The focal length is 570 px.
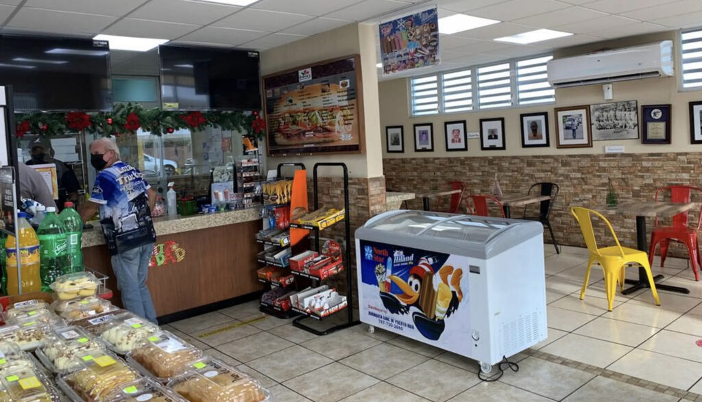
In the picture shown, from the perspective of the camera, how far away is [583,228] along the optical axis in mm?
5375

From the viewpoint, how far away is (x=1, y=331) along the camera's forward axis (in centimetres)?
227

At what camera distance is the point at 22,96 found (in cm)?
502

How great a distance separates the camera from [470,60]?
27.8 ft

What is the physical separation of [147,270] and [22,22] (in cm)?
224

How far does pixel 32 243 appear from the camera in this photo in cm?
326

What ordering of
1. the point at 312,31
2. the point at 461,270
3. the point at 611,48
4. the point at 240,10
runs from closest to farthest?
the point at 461,270, the point at 240,10, the point at 312,31, the point at 611,48

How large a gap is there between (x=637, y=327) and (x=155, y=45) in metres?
5.24

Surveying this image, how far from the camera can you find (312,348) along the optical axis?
4.54m

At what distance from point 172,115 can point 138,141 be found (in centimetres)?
107

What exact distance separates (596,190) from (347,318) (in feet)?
14.2

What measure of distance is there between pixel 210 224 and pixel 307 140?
1306 millimetres

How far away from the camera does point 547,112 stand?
26.7 feet

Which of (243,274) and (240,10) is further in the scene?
(243,274)

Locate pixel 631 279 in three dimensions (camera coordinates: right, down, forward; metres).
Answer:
(3.00, 0.84, 6.10)

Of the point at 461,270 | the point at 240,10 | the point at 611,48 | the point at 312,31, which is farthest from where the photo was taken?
the point at 611,48

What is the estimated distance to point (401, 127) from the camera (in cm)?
1028

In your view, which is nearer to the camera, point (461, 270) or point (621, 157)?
point (461, 270)

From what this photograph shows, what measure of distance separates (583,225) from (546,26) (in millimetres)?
2238

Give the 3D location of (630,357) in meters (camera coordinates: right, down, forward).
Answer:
(1.98, 1.11, 4.04)

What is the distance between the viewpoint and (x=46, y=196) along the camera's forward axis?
468 cm

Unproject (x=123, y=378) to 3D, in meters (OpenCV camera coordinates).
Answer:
(-0.73, 0.57, 1.83)

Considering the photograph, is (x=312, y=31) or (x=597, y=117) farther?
(x=597, y=117)
